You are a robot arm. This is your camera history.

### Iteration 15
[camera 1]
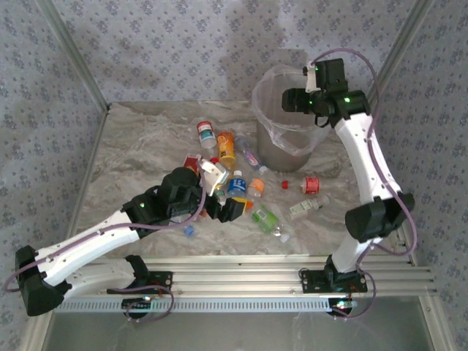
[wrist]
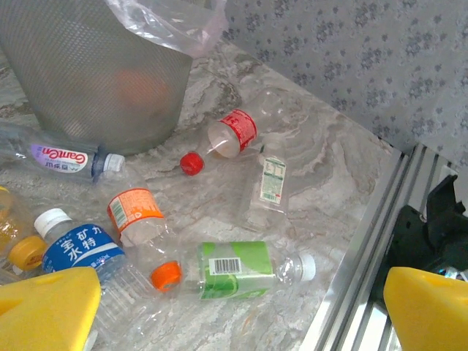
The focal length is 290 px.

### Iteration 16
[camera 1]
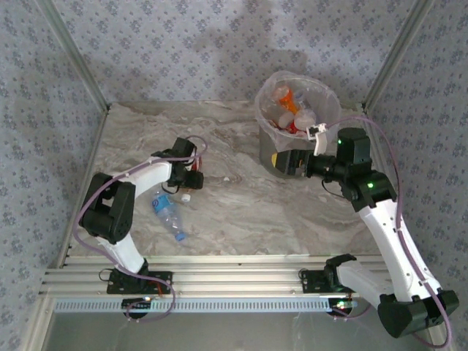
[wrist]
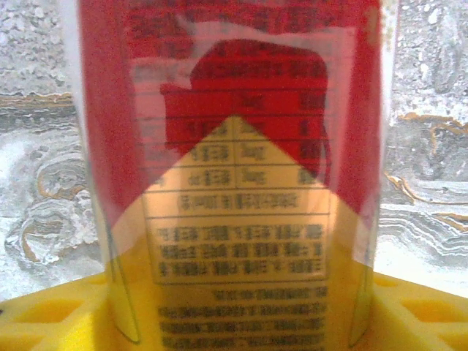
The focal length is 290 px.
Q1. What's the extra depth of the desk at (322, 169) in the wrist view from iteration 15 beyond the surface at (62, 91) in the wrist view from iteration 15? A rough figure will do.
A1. By about 19 cm.

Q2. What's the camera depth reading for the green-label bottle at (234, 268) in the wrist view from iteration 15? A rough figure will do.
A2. That's 30 cm.

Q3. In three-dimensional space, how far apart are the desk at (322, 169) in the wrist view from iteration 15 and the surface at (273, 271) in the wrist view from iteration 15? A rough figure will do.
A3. ~25 cm

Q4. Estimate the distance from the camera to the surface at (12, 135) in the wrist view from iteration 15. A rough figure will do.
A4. 34 cm, roughly.

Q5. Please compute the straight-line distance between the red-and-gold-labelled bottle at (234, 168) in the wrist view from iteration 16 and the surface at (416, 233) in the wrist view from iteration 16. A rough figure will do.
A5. I get 10 cm.

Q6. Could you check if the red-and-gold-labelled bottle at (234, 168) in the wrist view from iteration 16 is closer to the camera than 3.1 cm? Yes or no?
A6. No

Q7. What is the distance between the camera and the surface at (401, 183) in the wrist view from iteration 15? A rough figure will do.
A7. Close to 55 cm.

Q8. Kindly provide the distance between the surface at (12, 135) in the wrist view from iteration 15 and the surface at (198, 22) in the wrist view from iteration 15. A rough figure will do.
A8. Around 26 cm.

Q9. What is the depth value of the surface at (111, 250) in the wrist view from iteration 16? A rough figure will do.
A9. I'd estimate 6 cm.

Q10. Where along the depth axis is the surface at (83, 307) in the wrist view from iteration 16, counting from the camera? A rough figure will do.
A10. 6 cm from the camera.

